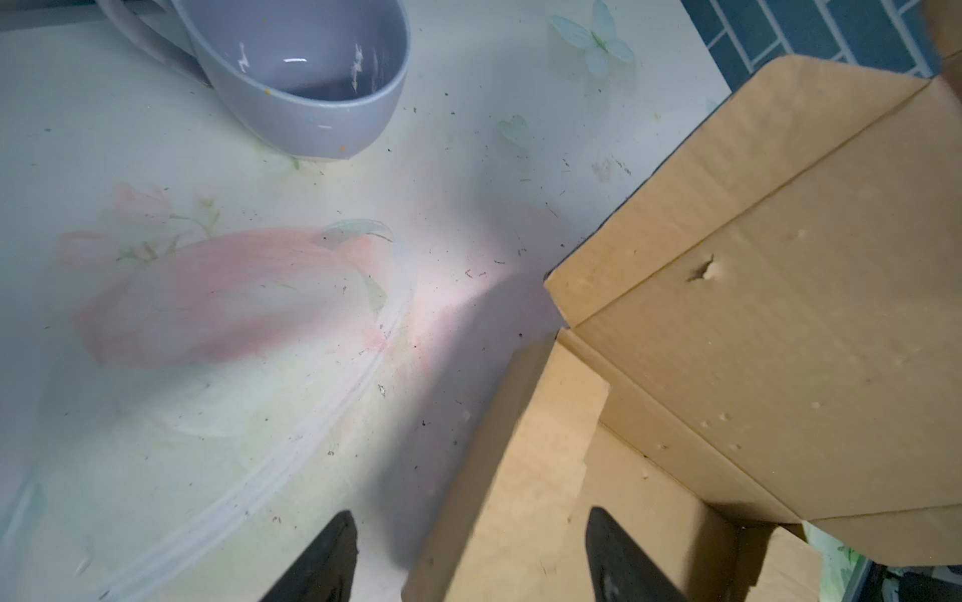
The vertical direction in the picture that takes the blue-grey ceramic cup located at (302,63) to the creased cardboard paper box located at (746,387) is down.
If the creased cardboard paper box located at (746,387) were picked up and set down at the blue-grey ceramic cup located at (302,63), it would have traveled across the image to the left.
